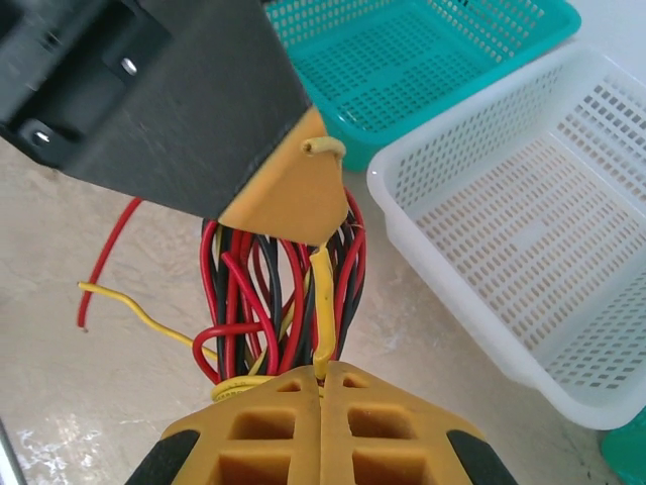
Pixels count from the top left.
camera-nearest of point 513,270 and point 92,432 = point 92,432
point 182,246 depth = 399 mm
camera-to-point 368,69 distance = 528 mm
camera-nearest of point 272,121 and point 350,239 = point 272,121
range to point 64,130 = 92 mm
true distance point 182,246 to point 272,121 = 334 mm
